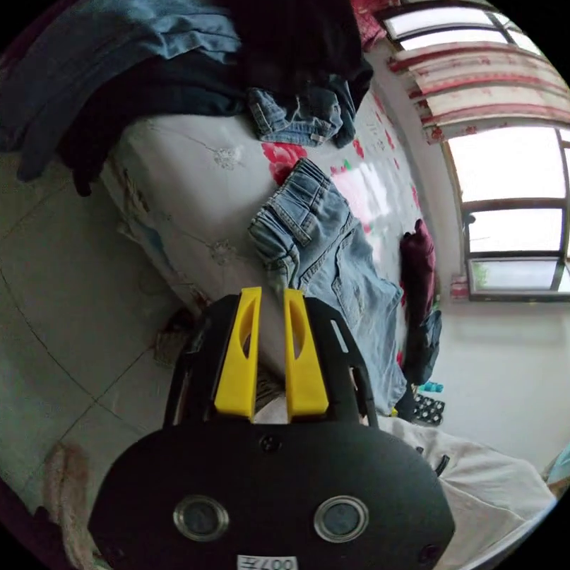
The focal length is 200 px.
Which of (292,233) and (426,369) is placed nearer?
(292,233)

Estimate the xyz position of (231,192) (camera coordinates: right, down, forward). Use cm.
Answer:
(-6.1, -10.6, 21.0)

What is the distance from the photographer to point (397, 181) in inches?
33.15

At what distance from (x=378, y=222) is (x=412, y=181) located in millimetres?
1184

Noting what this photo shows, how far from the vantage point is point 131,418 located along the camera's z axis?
0.609m

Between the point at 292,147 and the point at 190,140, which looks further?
the point at 292,147

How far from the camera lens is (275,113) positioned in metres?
0.219

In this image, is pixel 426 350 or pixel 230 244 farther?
pixel 426 350

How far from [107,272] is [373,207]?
0.991 m

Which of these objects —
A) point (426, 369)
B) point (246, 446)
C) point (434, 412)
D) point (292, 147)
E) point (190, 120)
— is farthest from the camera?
point (434, 412)

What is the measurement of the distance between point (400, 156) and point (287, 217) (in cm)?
140.4

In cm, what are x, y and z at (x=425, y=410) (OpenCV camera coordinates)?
(114.2, 98.3, 117.2)

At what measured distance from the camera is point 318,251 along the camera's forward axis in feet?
0.766

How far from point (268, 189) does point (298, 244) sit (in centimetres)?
9.2

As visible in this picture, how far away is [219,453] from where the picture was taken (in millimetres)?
41

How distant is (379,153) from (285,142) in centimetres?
64.7

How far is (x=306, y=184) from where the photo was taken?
246mm

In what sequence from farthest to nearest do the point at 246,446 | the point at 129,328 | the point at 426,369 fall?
1. the point at 426,369
2. the point at 129,328
3. the point at 246,446

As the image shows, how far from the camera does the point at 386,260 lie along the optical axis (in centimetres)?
59.2

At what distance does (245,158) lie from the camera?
0.726ft

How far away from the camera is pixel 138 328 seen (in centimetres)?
68.5

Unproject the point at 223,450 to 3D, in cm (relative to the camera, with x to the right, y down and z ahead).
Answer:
(-1.6, 4.6, 4.2)

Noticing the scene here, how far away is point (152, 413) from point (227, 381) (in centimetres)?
102.2
